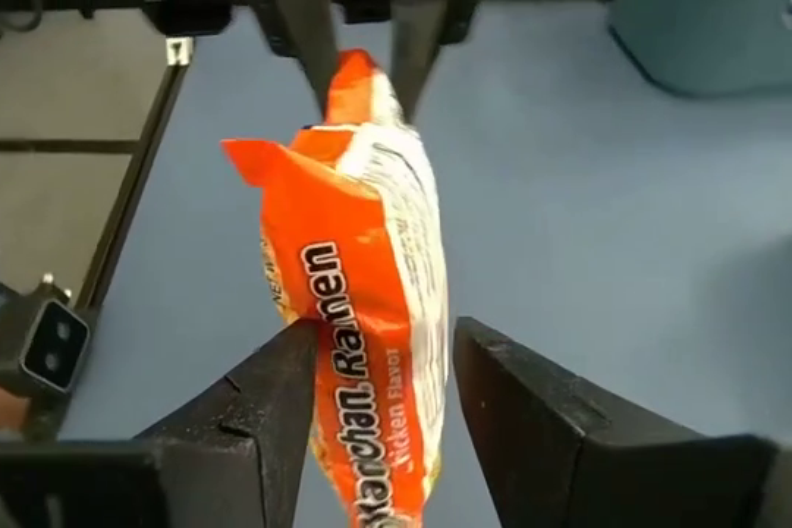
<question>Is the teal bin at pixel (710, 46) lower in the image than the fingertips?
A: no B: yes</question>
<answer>A</answer>
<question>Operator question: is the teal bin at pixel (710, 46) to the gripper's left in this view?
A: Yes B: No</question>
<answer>B</answer>
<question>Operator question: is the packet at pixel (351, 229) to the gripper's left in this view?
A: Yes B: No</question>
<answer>A</answer>
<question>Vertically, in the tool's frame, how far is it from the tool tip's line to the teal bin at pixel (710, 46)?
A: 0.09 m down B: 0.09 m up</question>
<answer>B</answer>
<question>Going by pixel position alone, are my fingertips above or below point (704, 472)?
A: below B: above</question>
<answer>B</answer>
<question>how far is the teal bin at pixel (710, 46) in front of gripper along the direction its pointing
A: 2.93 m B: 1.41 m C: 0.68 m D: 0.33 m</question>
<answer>D</answer>
